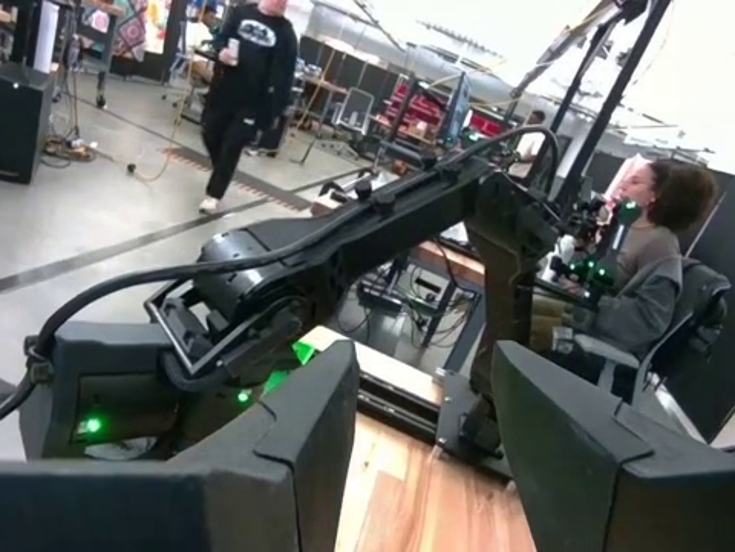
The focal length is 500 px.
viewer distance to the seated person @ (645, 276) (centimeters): 179
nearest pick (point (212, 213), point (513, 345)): point (513, 345)
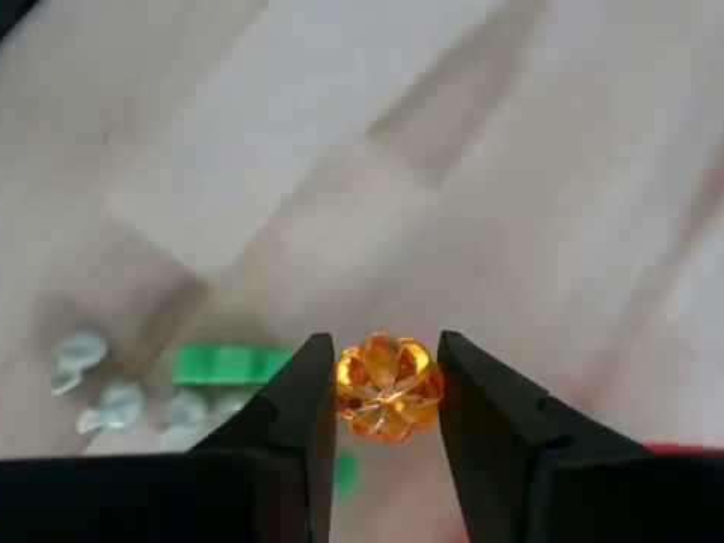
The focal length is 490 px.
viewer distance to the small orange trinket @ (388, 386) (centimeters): 9
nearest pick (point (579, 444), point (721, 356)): point (579, 444)
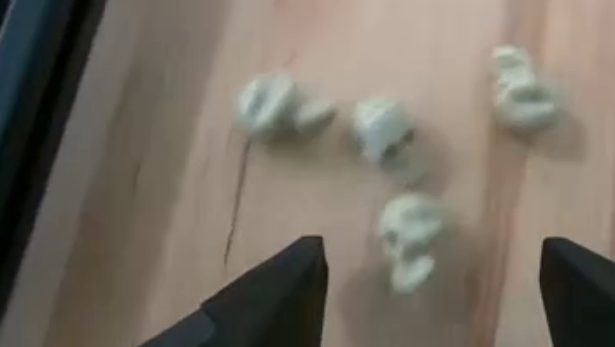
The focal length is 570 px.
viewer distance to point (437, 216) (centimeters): 12
